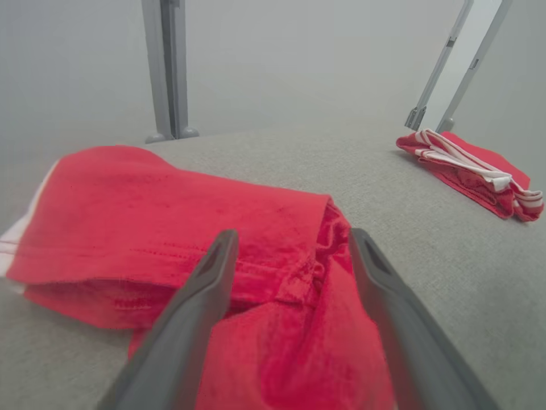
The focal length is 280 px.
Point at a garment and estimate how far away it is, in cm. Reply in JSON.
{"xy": [472, 168], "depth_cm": 33.6}
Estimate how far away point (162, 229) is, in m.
0.13
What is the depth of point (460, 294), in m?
0.23
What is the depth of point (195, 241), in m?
0.13
